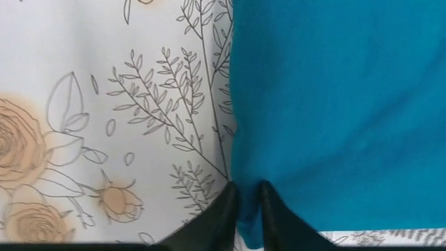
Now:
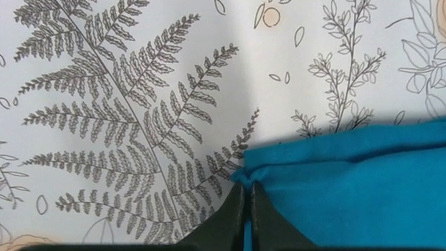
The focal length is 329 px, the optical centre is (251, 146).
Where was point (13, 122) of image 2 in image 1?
out of view
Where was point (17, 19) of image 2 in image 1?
out of view
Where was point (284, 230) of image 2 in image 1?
on the gripper
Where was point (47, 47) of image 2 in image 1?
out of view
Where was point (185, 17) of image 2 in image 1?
out of view
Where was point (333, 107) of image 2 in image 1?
out of view
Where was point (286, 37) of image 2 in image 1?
out of view
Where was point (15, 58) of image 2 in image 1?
out of view
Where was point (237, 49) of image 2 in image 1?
out of view
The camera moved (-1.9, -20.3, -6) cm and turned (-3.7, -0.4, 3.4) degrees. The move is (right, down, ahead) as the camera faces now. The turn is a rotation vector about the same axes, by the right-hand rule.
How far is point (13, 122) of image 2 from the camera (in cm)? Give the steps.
Same point in image 1: out of view, so can't triangulate
Estimated depth ≈ 13.3 cm
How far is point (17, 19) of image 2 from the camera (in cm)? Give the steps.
Same point in image 1: out of view, so can't triangulate
Estimated depth ≈ 12.3 cm
